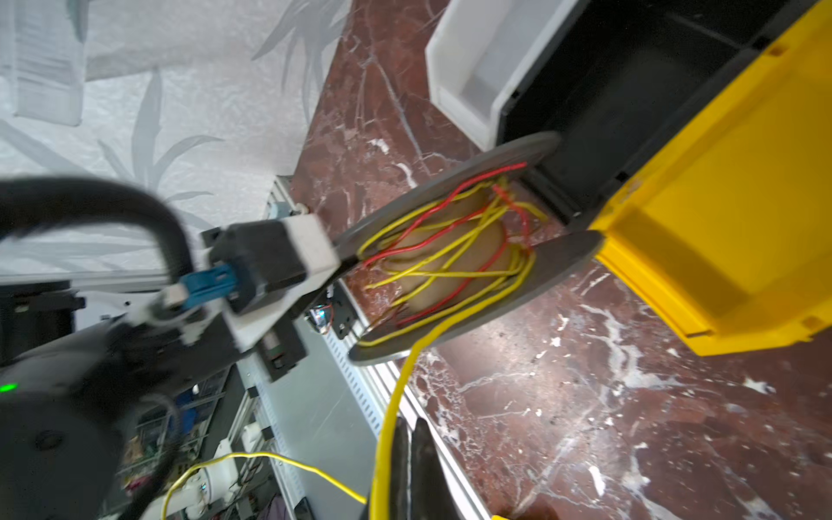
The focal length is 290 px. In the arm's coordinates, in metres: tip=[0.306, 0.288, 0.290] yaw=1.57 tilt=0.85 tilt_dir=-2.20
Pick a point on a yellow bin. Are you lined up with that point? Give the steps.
Yellow bin: pixel (715, 226)
Where the gripper would land if lowered vertically: (584, 310)
Gap right in the image ≈ 0.092 m
Gap up in the image ≈ 0.075 m
Image right, in the arm's axes = (cos(yaw), sin(yaw)) = (cos(1.57), sin(1.57)) = (0.001, 1.000)
Image up, in the arm's axes = (-sin(yaw), cos(yaw)) = (-1.000, 0.001)
Move = gap right * image right + gap up * image up = 0.092 * (0.001, 1.000) + 0.075 * (-1.000, 0.001) = (-0.075, 0.092) m
Target = tip + move = (0.306, 0.288) + (-0.075, 0.092) = (0.231, 0.380) m
Length of the move = sqrt((-0.075)^2 + 0.092^2) = 0.119 m
Lined up (within 0.02 m)? 0.119 >= 0.02, so no
